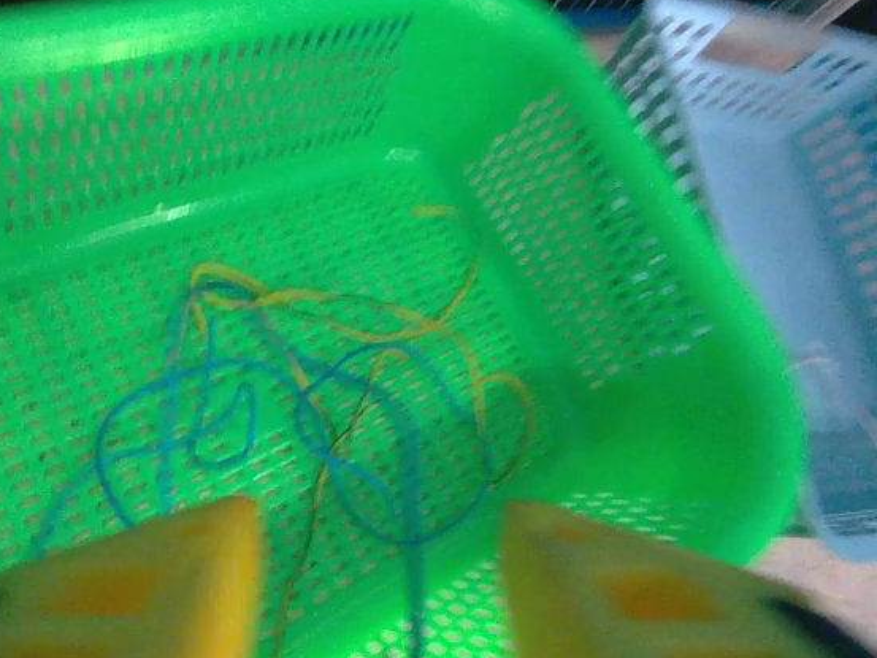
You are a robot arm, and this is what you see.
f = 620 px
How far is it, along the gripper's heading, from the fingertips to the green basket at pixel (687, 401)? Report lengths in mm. 152 mm.
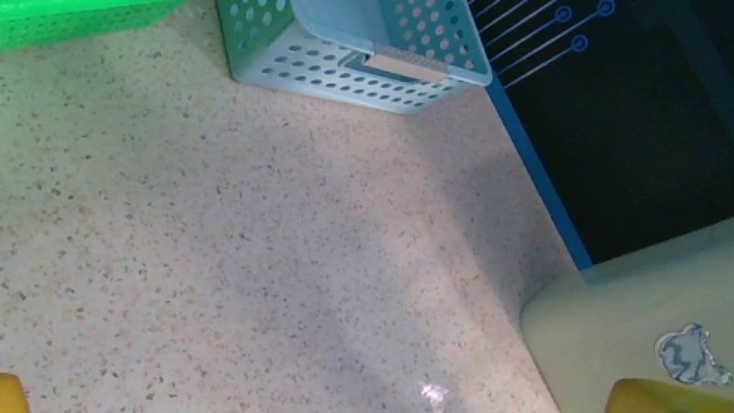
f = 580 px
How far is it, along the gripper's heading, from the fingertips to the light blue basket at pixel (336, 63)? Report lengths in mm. 328 mm.
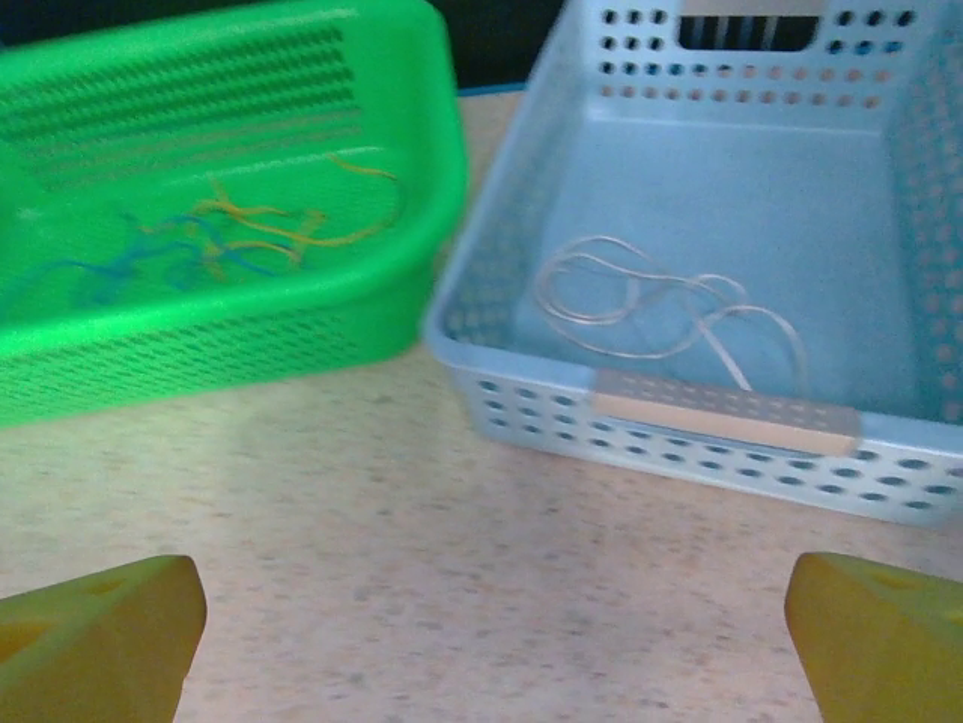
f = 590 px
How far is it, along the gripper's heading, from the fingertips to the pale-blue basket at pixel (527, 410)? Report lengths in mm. 139 mm.
